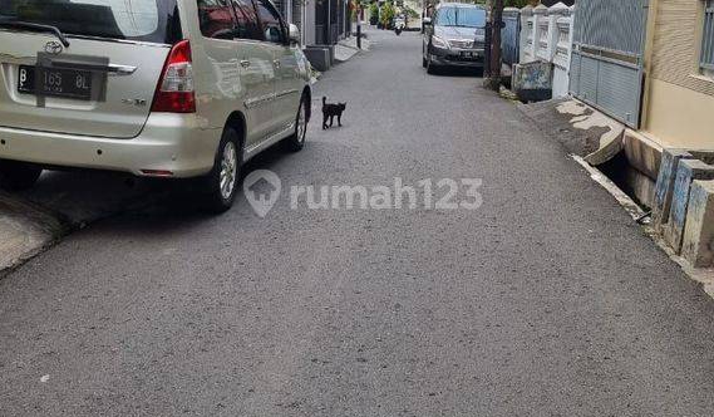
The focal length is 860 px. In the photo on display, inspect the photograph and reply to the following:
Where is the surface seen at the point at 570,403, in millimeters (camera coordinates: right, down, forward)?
(972, 889, 3940)

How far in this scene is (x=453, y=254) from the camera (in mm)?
6291

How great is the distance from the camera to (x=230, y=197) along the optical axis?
24.1 ft

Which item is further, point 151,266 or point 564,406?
point 151,266

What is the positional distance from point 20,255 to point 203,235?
1.34 m

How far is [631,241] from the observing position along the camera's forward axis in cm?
677

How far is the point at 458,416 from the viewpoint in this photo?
380cm

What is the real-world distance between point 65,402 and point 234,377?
0.76 metres

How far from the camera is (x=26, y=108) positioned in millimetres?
6211

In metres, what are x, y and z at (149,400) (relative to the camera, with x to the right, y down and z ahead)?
(-0.93, 0.86, 3.90)

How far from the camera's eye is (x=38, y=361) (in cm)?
429

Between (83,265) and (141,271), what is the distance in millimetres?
421

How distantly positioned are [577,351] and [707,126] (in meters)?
4.80

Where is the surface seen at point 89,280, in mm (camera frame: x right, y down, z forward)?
(-1692, 456, 5477)

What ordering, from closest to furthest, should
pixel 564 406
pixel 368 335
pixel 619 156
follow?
1. pixel 564 406
2. pixel 368 335
3. pixel 619 156

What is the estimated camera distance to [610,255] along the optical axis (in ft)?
20.9

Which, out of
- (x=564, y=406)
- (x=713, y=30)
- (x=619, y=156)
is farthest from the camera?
(x=619, y=156)

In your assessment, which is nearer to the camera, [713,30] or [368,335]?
[368,335]

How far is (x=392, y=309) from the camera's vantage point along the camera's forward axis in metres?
5.11

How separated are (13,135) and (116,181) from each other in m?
1.62

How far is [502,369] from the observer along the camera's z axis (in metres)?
4.28

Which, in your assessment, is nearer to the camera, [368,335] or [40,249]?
[368,335]

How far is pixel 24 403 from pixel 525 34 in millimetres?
18970
